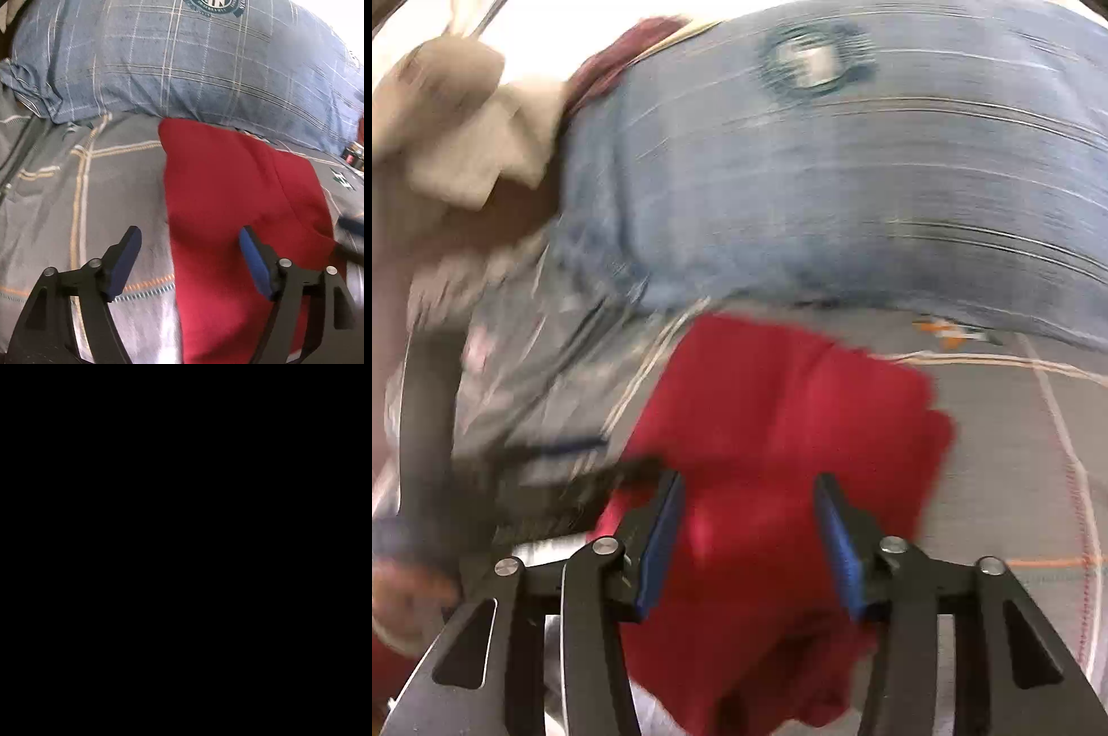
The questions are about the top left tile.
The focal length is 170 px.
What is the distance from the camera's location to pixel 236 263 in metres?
0.112

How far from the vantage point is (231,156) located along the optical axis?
16.7 centimetres

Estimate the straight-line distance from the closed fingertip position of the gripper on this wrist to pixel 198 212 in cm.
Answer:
1.4

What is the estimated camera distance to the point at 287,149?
364 millimetres

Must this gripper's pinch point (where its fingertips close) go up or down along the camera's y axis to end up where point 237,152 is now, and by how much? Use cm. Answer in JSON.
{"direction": "up", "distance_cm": 6.7}

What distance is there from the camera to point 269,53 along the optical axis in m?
0.292

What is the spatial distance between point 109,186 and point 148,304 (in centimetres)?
14.7

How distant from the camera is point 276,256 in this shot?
0.248ft

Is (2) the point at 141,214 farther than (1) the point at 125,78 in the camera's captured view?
No

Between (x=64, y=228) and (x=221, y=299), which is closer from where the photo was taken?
(x=221, y=299)

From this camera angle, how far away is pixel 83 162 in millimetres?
231

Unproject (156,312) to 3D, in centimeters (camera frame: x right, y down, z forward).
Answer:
(-2.5, 12.0, 12.6)

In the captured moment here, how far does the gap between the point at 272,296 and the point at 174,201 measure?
0.101 m

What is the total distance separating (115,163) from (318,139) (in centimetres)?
57.4

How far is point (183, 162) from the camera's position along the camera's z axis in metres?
0.158

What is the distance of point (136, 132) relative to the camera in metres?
0.295

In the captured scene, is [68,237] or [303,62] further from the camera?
[303,62]

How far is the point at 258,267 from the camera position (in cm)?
7.8

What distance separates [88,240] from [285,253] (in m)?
0.192

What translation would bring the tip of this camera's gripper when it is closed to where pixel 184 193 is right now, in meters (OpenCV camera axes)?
(-0.004, -0.027, 0.013)

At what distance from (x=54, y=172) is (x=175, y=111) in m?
0.272

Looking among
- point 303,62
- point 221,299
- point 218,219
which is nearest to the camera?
point 221,299

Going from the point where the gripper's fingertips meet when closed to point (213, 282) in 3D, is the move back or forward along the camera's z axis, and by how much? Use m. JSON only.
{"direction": "back", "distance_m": 0.025}

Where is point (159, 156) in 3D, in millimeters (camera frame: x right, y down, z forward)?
(-35, -39, 262)

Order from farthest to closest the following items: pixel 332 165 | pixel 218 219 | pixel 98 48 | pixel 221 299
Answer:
1. pixel 332 165
2. pixel 98 48
3. pixel 218 219
4. pixel 221 299

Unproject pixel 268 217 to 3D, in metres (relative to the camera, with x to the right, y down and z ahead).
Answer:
(0.077, 0.032, 0.140)

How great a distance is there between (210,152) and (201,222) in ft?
0.230
